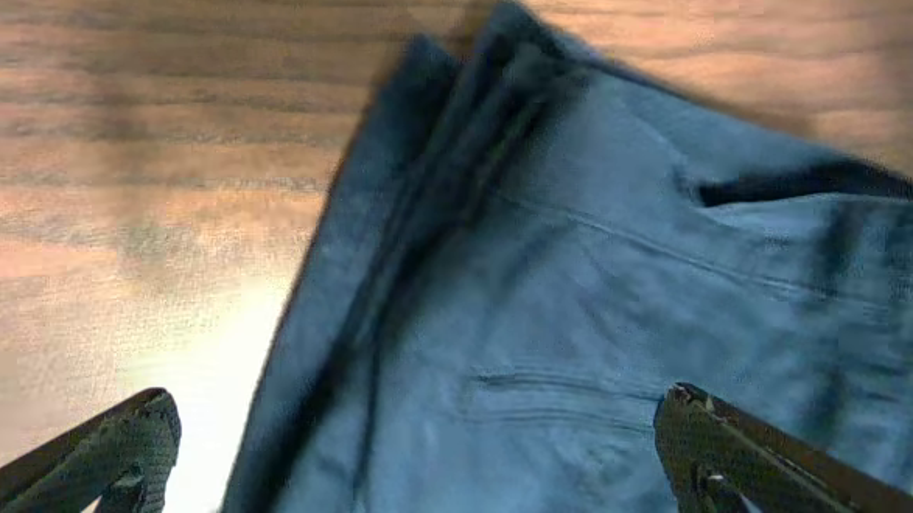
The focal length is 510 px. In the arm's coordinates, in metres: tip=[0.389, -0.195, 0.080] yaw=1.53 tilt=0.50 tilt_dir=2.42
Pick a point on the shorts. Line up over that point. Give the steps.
Shorts: at (571, 311)
Where the gripper would land: (334, 313)
Offset right in the picture ≈ 0.097 m
Offset up in the picture ≈ -0.006 m
Picture right, in the arm's axes = (cos(yaw), sin(yaw)) = (cos(1.53), sin(1.53)) = (0.041, 0.999)
Picture up, in the arm's axes = (-sin(yaw), cos(yaw)) = (-0.999, 0.041)
Move = offset right · picture right + offset up · picture up = 0.097 · (0.041, 0.999) + (-0.006) · (-0.999, 0.041) = (0.010, 0.097) m
Goal = tip + move = (0.389, -0.195) + (0.010, 0.097) = (0.399, -0.098) m
Length of the move = √(0.010² + 0.097²) = 0.098 m
Already lined up (within 0.02 m)? 0.098 ≥ 0.02, so no
